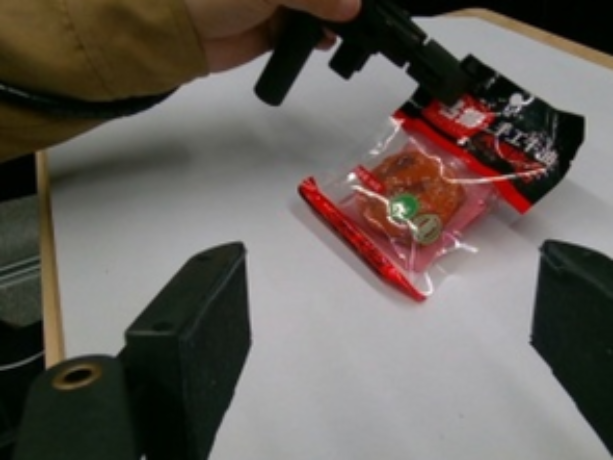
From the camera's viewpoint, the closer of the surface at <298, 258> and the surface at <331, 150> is the surface at <298, 258>.
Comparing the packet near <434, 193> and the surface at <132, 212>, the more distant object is the surface at <132, 212>.
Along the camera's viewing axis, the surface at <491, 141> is 0.284 meters out.
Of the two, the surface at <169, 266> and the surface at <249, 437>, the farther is the surface at <169, 266>.
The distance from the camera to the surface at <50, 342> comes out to 0.276 meters.
